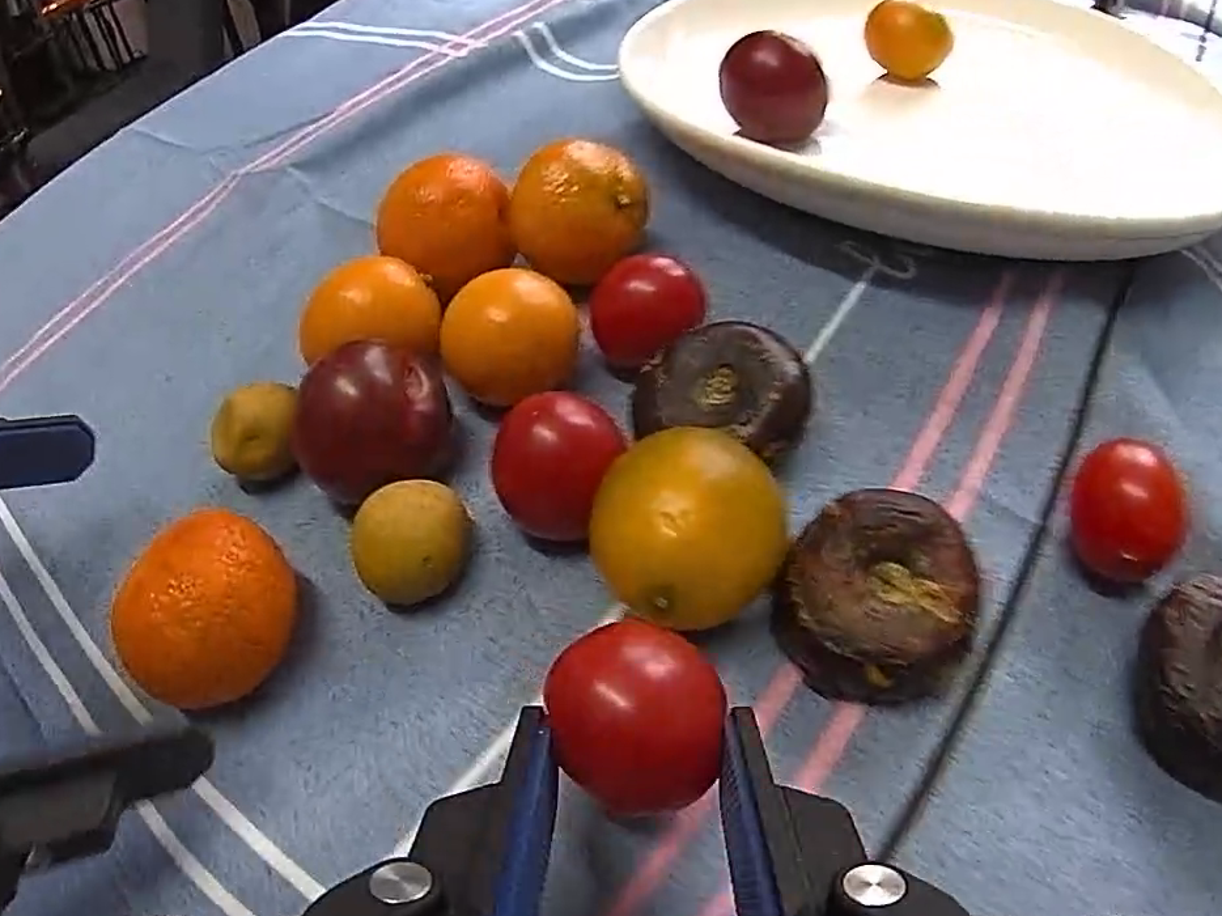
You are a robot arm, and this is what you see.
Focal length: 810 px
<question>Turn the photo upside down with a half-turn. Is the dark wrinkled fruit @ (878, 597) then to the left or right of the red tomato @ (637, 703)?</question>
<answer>left</answer>
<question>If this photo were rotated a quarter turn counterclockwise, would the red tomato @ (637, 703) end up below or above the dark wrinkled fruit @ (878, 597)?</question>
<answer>below</answer>
